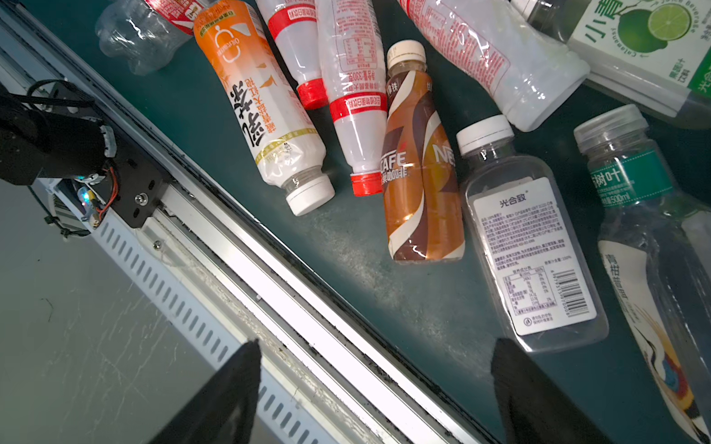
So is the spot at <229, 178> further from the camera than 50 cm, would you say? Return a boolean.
false
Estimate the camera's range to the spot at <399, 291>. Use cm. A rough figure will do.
28 cm
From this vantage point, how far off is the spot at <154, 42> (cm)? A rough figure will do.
30 cm
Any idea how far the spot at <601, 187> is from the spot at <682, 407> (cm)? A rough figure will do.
13 cm
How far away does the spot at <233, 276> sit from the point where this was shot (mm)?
335 mm
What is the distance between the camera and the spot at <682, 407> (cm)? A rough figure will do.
19 cm
